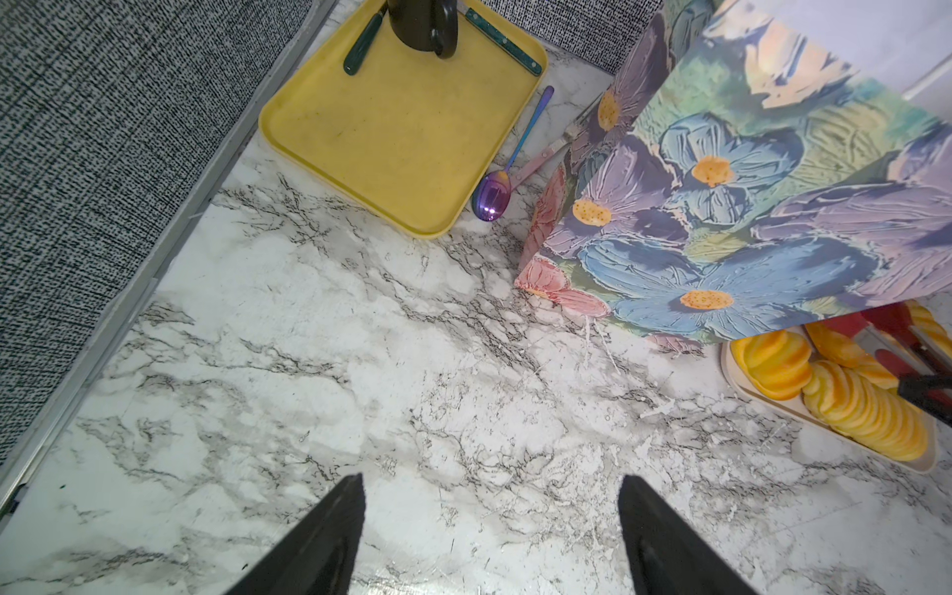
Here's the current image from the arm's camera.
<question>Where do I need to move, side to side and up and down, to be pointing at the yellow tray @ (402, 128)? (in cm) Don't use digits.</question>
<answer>left by nine centimetres and up by eight centimetres</answer>
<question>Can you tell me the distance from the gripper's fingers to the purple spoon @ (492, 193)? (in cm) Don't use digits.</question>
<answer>thirty-one centimetres</answer>
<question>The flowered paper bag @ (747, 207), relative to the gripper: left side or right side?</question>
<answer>right</answer>
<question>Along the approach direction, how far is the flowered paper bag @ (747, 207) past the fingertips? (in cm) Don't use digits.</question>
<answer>twelve centimetres</answer>
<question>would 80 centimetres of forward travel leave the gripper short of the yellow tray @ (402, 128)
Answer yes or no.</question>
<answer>no</answer>
